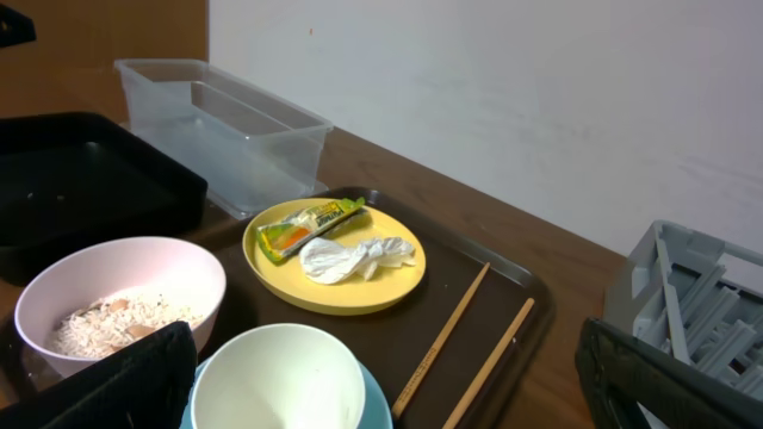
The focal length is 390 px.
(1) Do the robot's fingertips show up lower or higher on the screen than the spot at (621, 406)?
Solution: Higher.
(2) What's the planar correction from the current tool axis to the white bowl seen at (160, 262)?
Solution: Left: 0.173 m / down: 0.091 m.
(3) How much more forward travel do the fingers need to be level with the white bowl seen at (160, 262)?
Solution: 0.186 m.
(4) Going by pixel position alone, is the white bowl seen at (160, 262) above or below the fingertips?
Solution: Above.
